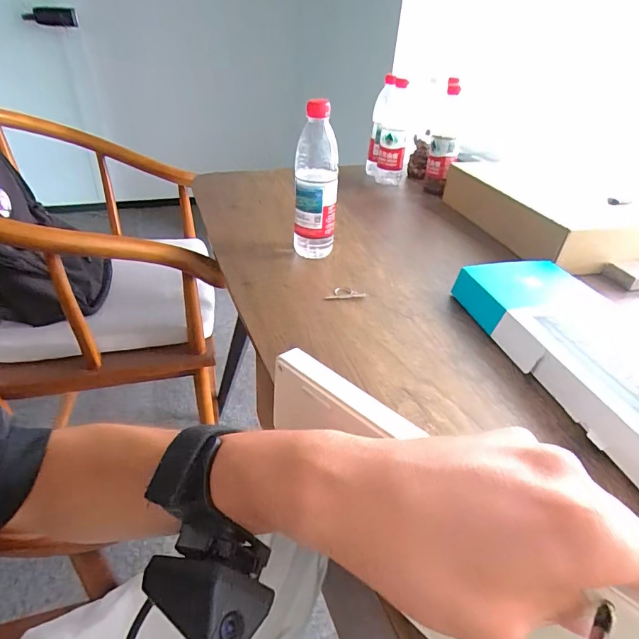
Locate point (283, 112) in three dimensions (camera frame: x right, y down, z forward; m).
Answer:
(-0.067, -0.385, 0.778)

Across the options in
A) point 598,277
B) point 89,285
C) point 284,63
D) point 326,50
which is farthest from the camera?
point 89,285

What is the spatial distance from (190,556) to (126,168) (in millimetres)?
2577

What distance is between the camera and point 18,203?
0.98m

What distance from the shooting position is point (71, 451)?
254 mm

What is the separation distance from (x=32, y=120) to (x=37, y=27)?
4.845 feet

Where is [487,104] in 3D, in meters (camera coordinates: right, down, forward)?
(0.478, -0.611, 1.189)

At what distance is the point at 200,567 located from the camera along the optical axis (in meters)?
0.19

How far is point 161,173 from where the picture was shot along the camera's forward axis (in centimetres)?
116.3

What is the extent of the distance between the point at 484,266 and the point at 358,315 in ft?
0.66

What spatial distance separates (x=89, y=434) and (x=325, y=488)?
0.591 feet

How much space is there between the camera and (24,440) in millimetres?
256

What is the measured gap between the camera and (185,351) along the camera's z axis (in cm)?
92.8

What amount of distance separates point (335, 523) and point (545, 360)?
0.39 metres

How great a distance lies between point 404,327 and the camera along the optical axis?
549 millimetres

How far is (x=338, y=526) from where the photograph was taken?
0.15 metres

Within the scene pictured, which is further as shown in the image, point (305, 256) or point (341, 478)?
point (305, 256)

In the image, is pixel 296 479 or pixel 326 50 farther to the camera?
pixel 326 50

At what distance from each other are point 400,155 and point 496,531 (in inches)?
39.64

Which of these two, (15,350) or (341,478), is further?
(15,350)

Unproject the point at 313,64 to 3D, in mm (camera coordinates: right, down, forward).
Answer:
(-9, -369, 605)

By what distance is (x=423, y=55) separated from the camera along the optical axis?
972mm

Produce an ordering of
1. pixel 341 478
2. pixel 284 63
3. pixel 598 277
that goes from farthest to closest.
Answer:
pixel 598 277, pixel 284 63, pixel 341 478
